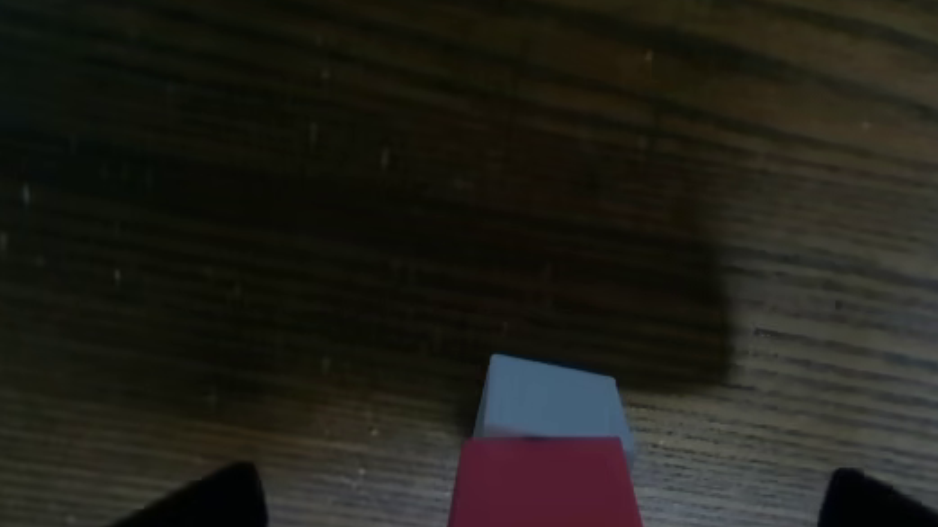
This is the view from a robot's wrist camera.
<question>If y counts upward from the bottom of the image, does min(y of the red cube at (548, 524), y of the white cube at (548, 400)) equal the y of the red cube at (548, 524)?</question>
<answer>Yes</answer>
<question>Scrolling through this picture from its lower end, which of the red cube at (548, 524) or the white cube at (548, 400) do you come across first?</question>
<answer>The red cube</answer>
